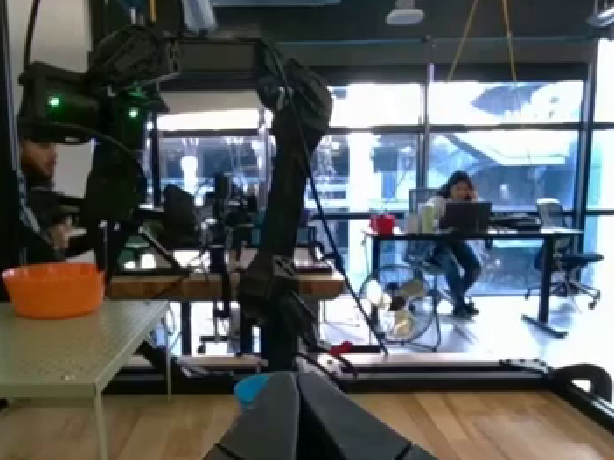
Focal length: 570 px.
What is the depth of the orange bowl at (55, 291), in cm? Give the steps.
Actual size ≈ 10.3 cm
Edges: (7, 290), (102, 290)
Size in the image = 102 − 7 = 95 px
Distance = focal length × actual size ÷ size in the image = 570 × 10.3 ÷ 95 = 61.8 cm
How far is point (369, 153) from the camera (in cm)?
435.2
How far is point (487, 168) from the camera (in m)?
4.346
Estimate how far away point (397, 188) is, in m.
4.381
